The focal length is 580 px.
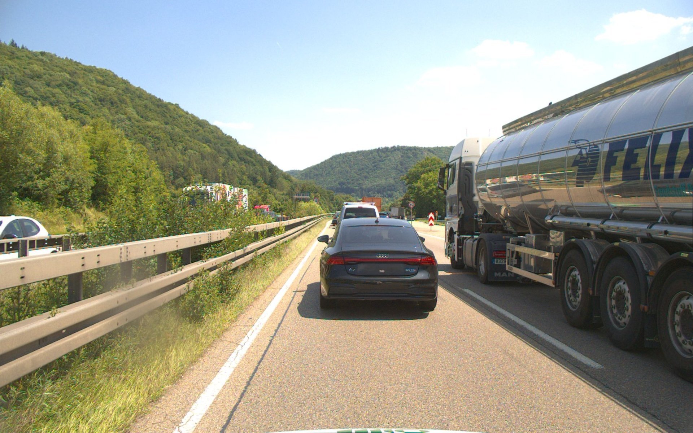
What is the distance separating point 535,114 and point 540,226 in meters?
2.36

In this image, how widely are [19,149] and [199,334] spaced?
4711 cm

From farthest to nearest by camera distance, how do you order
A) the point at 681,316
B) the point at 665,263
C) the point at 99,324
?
1. the point at 665,263
2. the point at 681,316
3. the point at 99,324

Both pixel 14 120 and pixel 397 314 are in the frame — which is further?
pixel 14 120

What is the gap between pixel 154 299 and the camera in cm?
643

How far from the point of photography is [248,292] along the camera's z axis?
391 inches

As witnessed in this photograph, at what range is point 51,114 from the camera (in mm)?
54685

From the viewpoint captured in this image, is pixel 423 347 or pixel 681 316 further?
pixel 423 347

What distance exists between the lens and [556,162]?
9.30 meters

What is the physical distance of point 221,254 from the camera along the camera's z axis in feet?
35.6

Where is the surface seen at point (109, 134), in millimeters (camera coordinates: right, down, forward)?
(-28187, -8688, 67798)

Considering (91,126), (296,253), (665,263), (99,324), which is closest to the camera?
(99,324)

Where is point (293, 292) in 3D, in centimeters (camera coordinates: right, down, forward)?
(-110, 143, 1102)

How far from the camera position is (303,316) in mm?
8378

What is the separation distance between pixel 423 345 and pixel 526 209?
5.83m

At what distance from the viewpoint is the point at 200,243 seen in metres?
9.96

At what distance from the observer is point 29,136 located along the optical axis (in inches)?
1759

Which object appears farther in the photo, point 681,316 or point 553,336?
point 553,336

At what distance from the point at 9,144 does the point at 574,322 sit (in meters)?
45.1

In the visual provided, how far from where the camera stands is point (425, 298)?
27.1 feet

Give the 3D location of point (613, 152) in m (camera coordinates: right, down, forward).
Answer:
(3.30, -0.74, 7.37)

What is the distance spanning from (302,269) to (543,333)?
8999 mm

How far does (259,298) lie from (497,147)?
6.21 meters
